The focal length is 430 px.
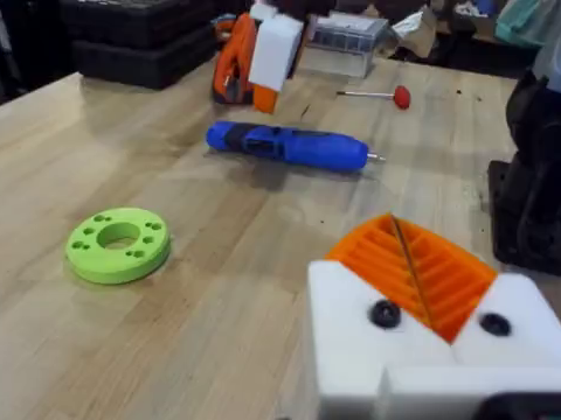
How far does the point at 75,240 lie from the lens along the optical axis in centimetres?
38.5

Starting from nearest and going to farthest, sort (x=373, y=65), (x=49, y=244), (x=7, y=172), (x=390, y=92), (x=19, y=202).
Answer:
(x=49, y=244), (x=19, y=202), (x=7, y=172), (x=390, y=92), (x=373, y=65)

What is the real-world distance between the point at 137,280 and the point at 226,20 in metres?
0.703

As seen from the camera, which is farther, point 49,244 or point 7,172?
point 7,172

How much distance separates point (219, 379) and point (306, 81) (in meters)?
0.612

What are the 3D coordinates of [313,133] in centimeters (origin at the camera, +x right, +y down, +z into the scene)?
(4.1, -9.5, 52.6)

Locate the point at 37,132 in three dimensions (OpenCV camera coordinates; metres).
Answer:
(-0.327, -0.105, 0.582)

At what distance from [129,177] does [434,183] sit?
1.214ft

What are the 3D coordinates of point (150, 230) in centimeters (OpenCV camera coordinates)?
(-12.1, 1.9, 39.9)

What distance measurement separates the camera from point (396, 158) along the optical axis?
0.573 m

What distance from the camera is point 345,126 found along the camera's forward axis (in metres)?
0.645

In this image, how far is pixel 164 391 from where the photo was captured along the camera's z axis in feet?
0.970

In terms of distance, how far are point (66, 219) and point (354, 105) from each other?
1.551 feet

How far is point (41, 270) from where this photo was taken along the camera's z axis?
0.382m

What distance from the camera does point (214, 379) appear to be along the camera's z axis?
0.304 meters

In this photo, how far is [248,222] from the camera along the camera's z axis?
45.0 centimetres

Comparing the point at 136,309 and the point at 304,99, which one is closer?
the point at 136,309

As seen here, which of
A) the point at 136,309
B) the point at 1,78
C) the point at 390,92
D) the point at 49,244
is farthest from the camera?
the point at 1,78

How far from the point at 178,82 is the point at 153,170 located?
292mm

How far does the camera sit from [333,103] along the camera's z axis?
28.02 inches

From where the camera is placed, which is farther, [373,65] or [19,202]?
[373,65]

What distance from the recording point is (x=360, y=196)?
19.58 inches

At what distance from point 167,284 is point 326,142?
25.3 centimetres
